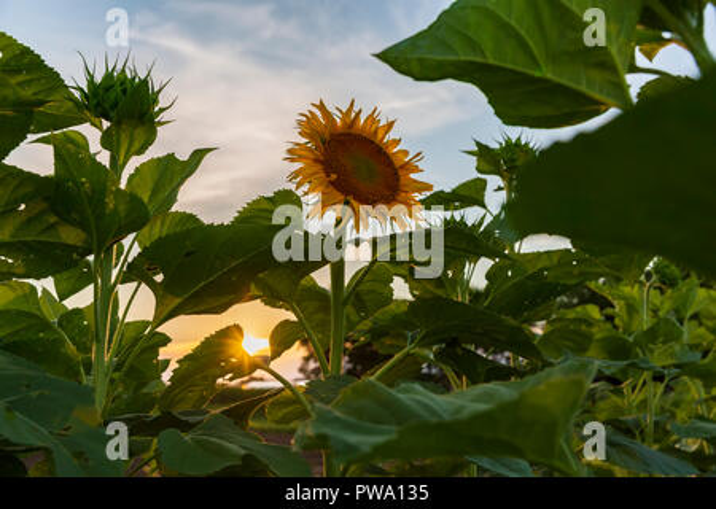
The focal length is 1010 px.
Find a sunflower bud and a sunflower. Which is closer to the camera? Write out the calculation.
Sunflower bud: pixel (121, 96), depth ≈ 114.0 cm
Sunflower: pixel (355, 166), depth ≈ 128.9 cm
Depths: 114.0 < 128.9
Answer: sunflower bud
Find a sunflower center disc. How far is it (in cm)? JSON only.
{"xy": [361, 169], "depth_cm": 129.4}
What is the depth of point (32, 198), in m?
1.065
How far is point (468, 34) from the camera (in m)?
0.893
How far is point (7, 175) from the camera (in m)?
1.054
